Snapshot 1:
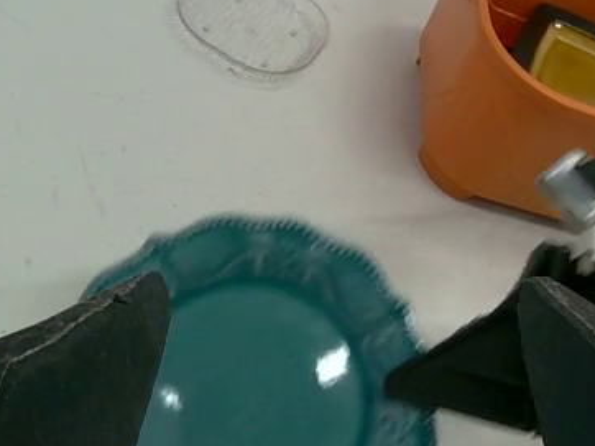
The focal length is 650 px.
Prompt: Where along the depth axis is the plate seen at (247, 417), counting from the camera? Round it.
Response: about 34 cm

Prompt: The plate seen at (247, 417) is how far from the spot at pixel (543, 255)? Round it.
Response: about 17 cm

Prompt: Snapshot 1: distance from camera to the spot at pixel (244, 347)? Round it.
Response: about 35 cm

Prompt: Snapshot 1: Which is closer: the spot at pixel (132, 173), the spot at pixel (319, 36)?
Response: the spot at pixel (132, 173)

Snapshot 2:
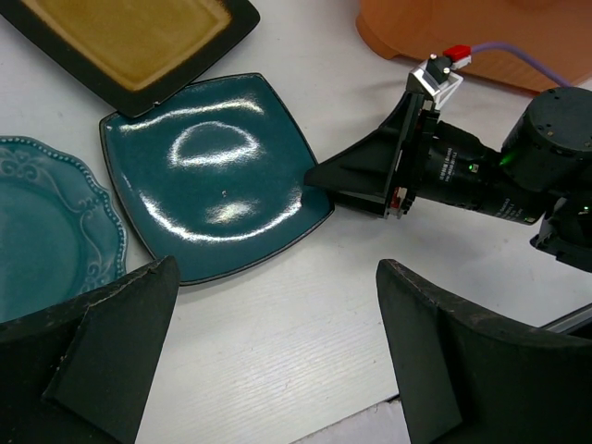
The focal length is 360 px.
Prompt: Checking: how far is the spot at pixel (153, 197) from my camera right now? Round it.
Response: about 32 cm

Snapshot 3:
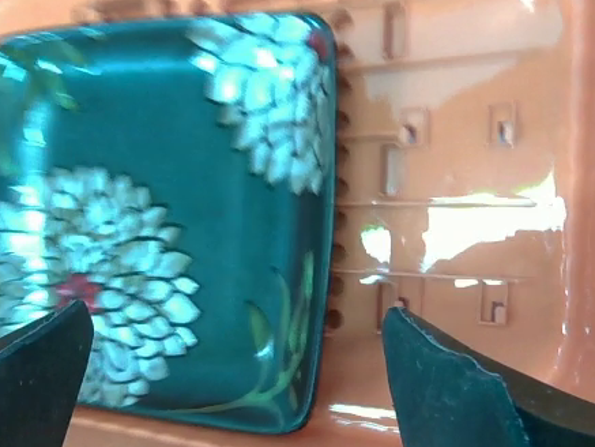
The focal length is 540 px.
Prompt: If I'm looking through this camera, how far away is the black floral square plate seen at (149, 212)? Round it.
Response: about 27 cm

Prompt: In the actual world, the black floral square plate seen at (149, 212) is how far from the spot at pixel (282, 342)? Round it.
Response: about 9 cm

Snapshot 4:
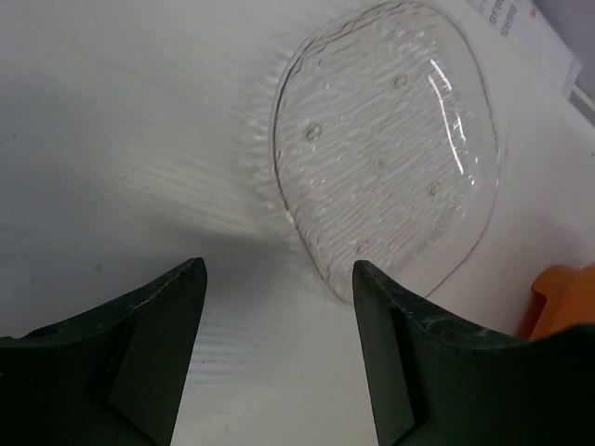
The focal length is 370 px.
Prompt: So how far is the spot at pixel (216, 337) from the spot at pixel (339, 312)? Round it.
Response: about 7 cm

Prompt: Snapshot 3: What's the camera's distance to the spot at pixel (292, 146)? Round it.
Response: about 25 cm

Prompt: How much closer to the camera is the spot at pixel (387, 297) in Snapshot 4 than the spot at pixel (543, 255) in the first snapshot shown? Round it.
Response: 22 cm

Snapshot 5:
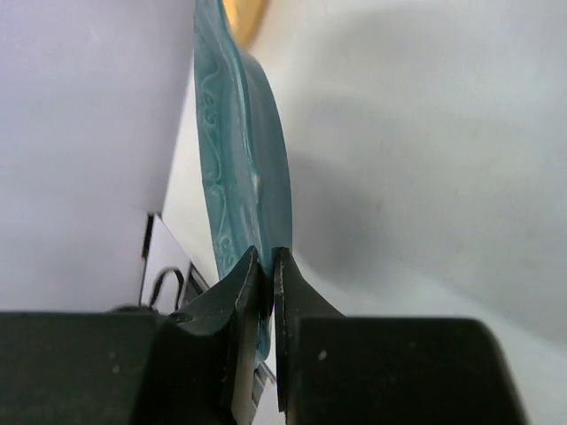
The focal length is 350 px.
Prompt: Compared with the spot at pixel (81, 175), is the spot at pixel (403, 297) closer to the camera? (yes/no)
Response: yes

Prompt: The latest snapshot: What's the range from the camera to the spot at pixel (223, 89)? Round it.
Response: about 20 cm

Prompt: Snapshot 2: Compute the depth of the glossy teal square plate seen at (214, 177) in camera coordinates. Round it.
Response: about 34 cm

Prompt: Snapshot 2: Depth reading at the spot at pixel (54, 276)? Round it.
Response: about 29 cm

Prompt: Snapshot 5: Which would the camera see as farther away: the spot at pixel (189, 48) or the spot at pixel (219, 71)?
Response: the spot at pixel (189, 48)

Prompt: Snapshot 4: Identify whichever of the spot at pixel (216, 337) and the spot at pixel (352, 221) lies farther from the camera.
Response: the spot at pixel (352, 221)

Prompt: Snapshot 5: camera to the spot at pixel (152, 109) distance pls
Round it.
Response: about 60 cm

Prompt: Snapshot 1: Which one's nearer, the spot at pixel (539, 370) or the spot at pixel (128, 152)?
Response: the spot at pixel (539, 370)

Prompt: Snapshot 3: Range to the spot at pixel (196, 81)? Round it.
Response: about 26 cm

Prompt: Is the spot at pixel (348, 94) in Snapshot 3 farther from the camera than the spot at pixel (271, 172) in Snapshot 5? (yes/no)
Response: yes

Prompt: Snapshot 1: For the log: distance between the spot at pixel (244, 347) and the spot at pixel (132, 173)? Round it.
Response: about 22 cm

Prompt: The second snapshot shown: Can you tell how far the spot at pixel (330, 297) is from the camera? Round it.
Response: about 36 cm

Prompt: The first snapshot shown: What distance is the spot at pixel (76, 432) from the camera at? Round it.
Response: about 11 cm

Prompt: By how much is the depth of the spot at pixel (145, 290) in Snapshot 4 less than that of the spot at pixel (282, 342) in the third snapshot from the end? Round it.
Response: 14 cm

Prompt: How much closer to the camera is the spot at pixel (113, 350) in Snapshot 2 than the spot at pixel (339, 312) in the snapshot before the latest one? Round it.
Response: 9 cm

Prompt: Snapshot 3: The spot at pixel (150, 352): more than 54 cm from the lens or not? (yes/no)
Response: no

